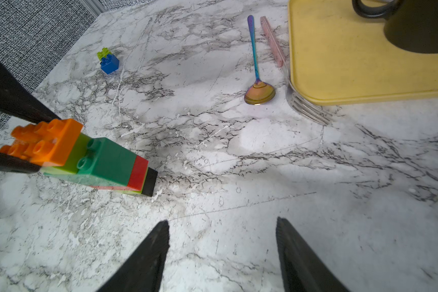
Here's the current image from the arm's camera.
Prompt: Give the along-axis distance from the fingertip plane to the orange brick at column 49, row 142.
A) 2.5 centimeters
B) 4.0 centimeters
Response: B) 4.0 centimeters

Prompt: To aim at the fork at column 309, row 110, must I shift up or down in what my camera sees?
A) up
B) down
Response: A) up

Prompt: Estimate depth: the iridescent spoon at column 256, row 66.
A) 25.9 centimeters
B) 12.0 centimeters
Response: A) 25.9 centimeters

Prompt: Does pointing the jaws straight at the orange brick at column 49, row 142 require an upward or a downward shift in the gripper camera image?
A) down
B) up
Response: B) up

Prompt: From the hand camera, give the iridescent spoon at column 256, row 66's vertical offset from the gripper centerline.
A) 5.9 centimeters down
B) 5.9 centimeters up
Response: B) 5.9 centimeters up

Prompt: In the approach direction, what's the distance between the fingertips and the fork at column 309, row 110?
A) 23.9 centimeters
B) 12.1 centimeters
C) 6.1 centimeters
Response: B) 12.1 centimeters

Prompt: Find the left/right offset of the iridescent spoon at column 256, row 66 relative to the tips of the gripper.
A) 5.2 centimeters to the left
B) 5.2 centimeters to the right
Response: B) 5.2 centimeters to the right

